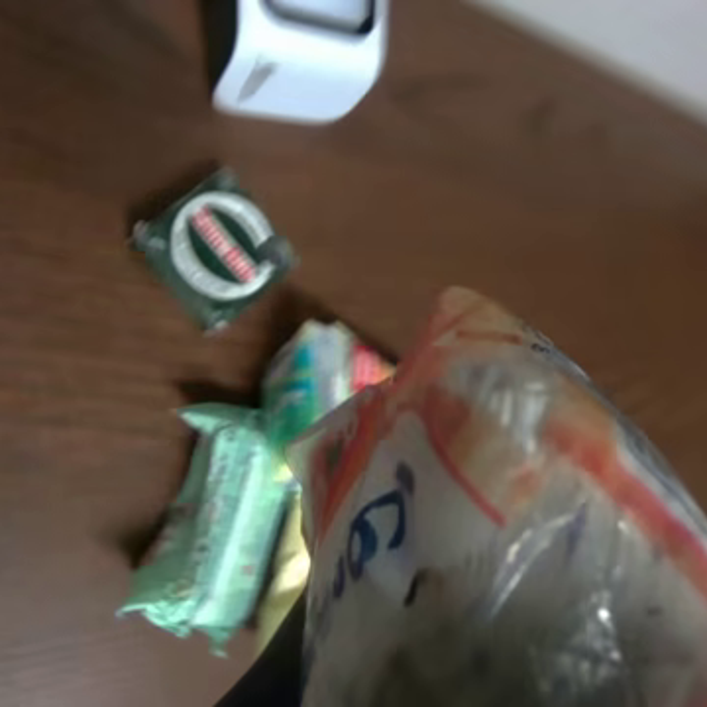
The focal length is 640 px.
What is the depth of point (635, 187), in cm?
60.7
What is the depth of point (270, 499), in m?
0.326
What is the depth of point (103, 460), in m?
0.307
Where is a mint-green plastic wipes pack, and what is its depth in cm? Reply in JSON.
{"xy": [203, 570], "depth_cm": 28.8}
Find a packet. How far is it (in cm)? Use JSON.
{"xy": [215, 252], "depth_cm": 32.6}
